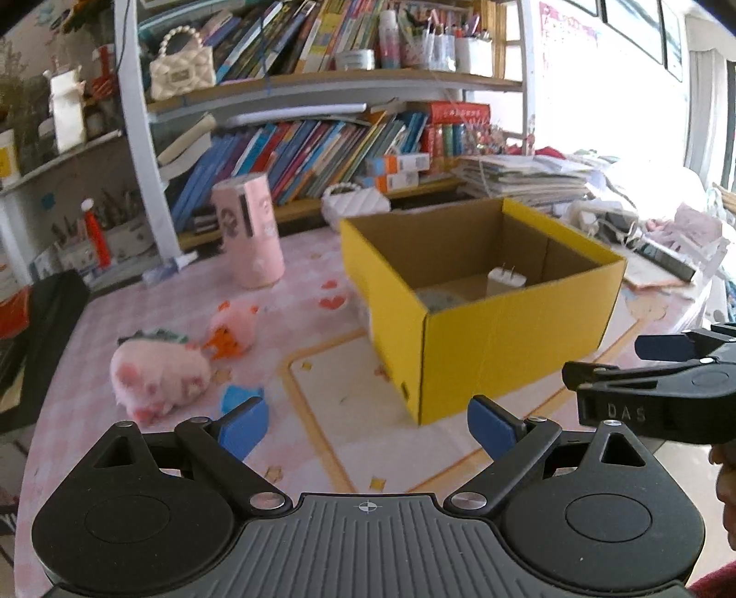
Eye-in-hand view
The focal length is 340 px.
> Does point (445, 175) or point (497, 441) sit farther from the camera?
In this photo, of point (445, 175) and point (497, 441), the more distant one is point (445, 175).
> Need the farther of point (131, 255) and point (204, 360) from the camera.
Of the two, point (131, 255) and point (204, 360), the farther is point (131, 255).
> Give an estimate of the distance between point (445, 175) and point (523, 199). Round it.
The straight-line distance between point (445, 175) and point (523, 199) is 25 centimeters.
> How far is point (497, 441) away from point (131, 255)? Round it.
The segment joining point (497, 441) and point (131, 255) has a length of 86 centimeters.
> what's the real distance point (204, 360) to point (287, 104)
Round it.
distance from point (204, 360) to point (287, 104) is roughly 64 centimeters
